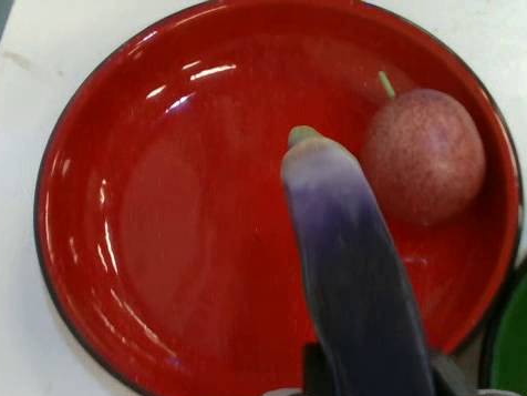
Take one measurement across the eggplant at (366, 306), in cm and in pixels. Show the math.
True size ~ 2.6 cm
Endpoints: (314, 321), (412, 294)
Size in pixels = sqrt((412 - 314)**2 + (321 - 294)**2) = 102 px
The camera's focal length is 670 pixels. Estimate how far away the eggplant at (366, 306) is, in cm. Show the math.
Depth = focal length * true size / size in pixels = 670 * 2.6 / 102 = 17.1 cm
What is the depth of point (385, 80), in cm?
37.4
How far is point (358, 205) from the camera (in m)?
0.187
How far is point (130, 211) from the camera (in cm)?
36.8
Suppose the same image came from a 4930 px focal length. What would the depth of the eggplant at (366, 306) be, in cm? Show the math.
Depth = focal length * true size / size in pixels = 4930 * 2.6 / 102 = 125.7 cm
